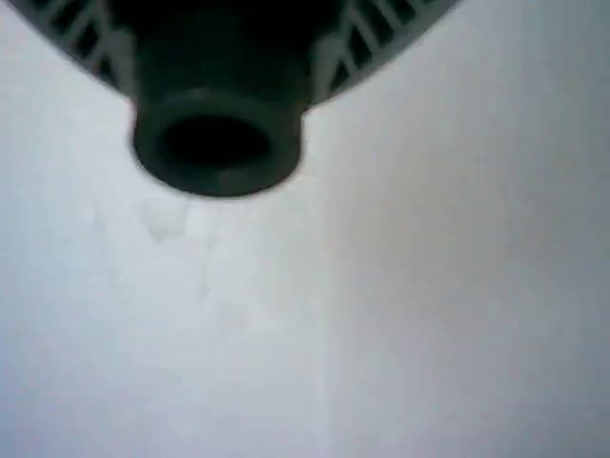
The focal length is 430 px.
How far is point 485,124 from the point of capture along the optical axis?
24.3cm

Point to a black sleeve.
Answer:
[217, 143]

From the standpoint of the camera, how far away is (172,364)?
0.234 m

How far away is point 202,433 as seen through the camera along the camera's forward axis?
0.228 metres

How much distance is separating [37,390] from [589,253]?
307mm

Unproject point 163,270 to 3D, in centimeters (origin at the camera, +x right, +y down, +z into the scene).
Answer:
(-7.6, 2.7, 24.2)

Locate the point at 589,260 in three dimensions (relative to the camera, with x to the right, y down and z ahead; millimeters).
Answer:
(154, 21, 231)

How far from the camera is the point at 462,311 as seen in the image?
231mm

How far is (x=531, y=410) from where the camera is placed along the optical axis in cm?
22.2

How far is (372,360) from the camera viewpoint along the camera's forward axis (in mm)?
229

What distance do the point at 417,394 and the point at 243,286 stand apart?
0.353ft

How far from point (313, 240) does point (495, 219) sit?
3.92 inches

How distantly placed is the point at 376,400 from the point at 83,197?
7.77 inches

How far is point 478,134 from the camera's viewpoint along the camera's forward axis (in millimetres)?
243

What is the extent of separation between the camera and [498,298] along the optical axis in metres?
0.231
